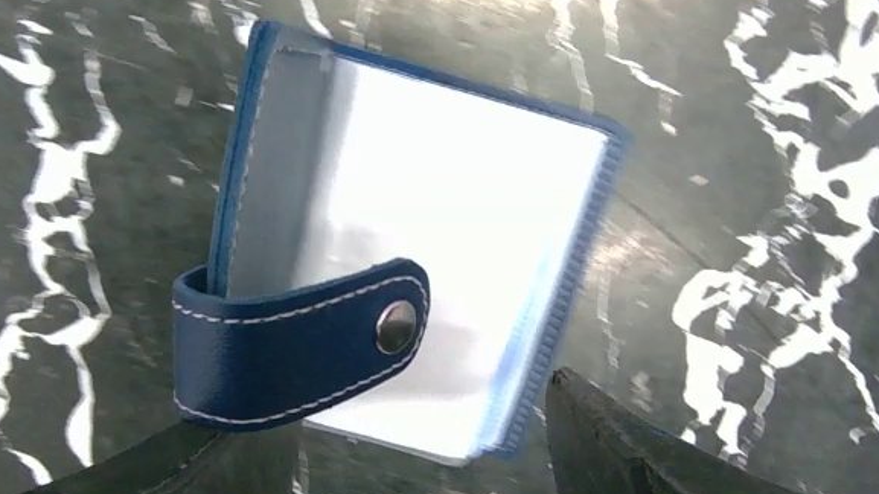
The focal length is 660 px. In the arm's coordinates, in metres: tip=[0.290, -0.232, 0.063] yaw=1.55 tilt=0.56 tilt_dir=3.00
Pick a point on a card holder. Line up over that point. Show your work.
Card holder: pixel (407, 237)
Spot straight below the gripper: (411, 312)
Offset right in the image ≈ 0.000 m
Offset up in the image ≈ 0.023 m
Image right, in the arm's axes = (cos(yaw), sin(yaw)) = (cos(1.55), sin(1.55)) = (0.021, 1.000)
Image up, in the arm's axes = (-sin(yaw), cos(yaw)) = (-1.000, 0.021)
Move = offset right × image right + offset up × image up = 0.000 × (0.021, 1.000) + 0.023 × (-1.000, 0.021) = (-0.023, 0.000) m
Goal = tip + move = (0.290, -0.232) + (-0.023, 0.000) = (0.267, -0.232) m
Length of the move = √((-0.023)² + 0.000²) = 0.023 m
Lined up before the move (within 0.02 m)? 0.023 ≥ 0.02, so no
